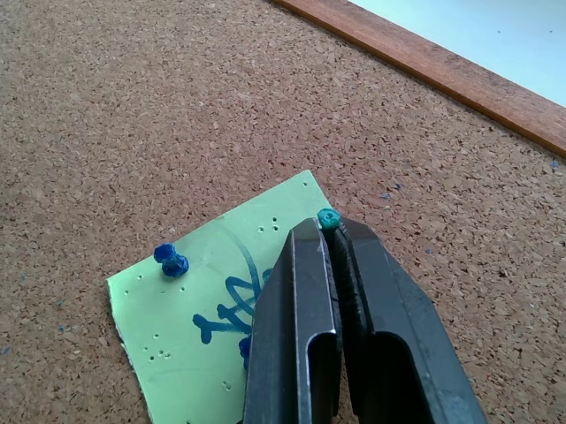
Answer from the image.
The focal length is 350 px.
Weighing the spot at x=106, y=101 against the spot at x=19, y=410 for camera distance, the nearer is the spot at x=19, y=410.
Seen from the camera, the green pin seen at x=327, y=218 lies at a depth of ten centimetres.
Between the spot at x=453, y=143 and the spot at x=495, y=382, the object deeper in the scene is the spot at x=453, y=143.
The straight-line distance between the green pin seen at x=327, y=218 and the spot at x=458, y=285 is four centimetres.
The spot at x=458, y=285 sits ten centimetres from the camera.
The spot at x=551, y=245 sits ten centimetres from the camera.
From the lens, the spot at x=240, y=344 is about nine centimetres away.
